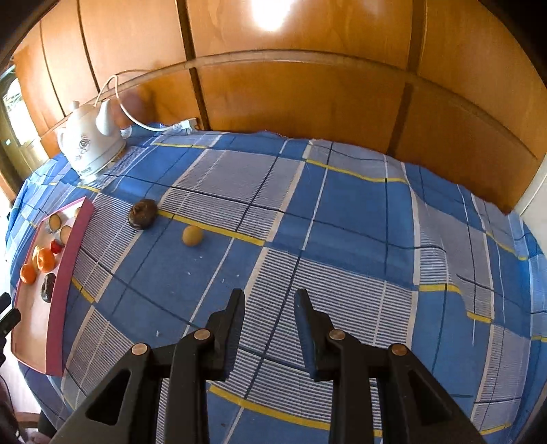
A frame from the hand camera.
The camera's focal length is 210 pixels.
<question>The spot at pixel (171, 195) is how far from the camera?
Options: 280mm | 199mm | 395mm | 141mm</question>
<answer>280mm</answer>
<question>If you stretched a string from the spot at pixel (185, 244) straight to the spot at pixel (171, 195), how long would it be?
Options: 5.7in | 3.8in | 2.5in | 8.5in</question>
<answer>3.8in</answer>
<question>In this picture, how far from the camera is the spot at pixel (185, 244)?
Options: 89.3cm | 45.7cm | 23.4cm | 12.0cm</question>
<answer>23.4cm</answer>
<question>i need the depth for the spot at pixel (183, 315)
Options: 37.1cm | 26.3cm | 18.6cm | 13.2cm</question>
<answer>18.6cm</answer>
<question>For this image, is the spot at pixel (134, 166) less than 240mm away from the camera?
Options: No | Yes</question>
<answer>No</answer>
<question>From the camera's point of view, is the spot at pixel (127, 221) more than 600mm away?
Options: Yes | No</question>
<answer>No</answer>
